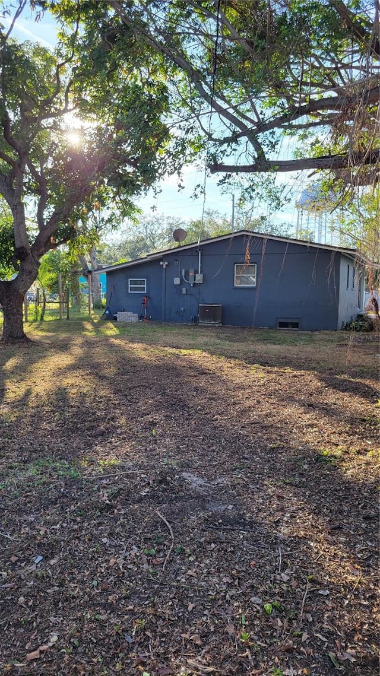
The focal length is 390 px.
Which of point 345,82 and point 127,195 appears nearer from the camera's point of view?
point 345,82

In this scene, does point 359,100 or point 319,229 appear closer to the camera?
point 359,100

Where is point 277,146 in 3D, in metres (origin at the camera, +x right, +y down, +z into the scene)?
(1.00, -2.18, 4.41)

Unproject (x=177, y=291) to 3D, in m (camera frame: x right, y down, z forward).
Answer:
(-0.48, -1.86, 15.33)

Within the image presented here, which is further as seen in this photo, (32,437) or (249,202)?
(249,202)

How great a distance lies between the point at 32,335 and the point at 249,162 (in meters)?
8.39

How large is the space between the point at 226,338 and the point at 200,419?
22.3 feet

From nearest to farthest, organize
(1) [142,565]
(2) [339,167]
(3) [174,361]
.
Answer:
(1) [142,565], (2) [339,167], (3) [174,361]

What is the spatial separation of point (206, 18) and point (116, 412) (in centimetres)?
463

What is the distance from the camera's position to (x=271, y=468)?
9.30ft

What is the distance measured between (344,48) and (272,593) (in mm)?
4822

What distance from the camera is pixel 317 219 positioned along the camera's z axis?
4.48 metres

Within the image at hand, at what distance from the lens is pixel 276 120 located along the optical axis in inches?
172

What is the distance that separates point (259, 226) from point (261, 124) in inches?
43.7

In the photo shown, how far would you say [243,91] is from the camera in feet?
16.1

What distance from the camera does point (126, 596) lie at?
167 cm

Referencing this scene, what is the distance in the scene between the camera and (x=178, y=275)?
15.2m

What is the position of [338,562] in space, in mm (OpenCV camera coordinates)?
(716, 1081, 1862)

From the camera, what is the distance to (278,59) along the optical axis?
161 inches

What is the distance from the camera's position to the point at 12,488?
253 cm

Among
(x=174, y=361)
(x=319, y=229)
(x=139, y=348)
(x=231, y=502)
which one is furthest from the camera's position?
(x=139, y=348)

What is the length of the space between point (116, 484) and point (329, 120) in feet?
13.2

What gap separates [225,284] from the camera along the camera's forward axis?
47.2 ft
